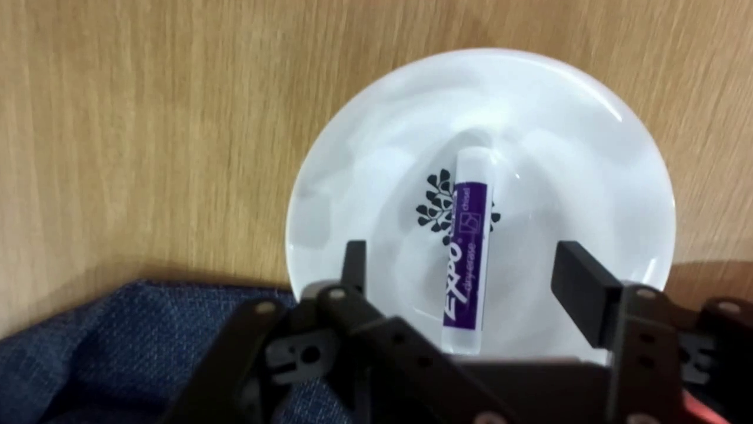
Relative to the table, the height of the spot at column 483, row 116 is 2.7 centimeters.
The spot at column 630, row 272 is 5.3 centimeters above the table.
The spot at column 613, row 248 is 4.4 centimeters above the table.
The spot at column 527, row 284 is 1.8 centimeters above the table.
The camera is 21.7 centimeters above the table.
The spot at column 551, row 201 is 1.6 centimeters above the table.
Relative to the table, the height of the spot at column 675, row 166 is 0.0 centimeters.
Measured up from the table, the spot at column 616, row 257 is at 4.6 centimeters.
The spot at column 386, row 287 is 2.6 centimeters above the table.
